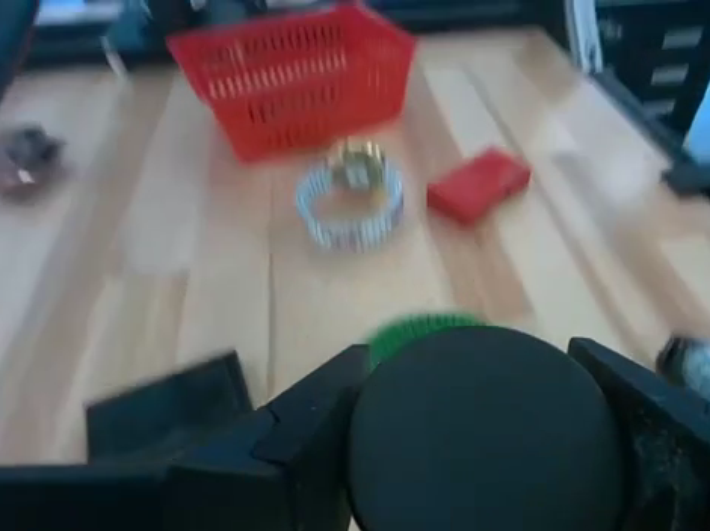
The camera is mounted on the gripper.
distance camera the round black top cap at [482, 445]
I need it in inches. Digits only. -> 2.9
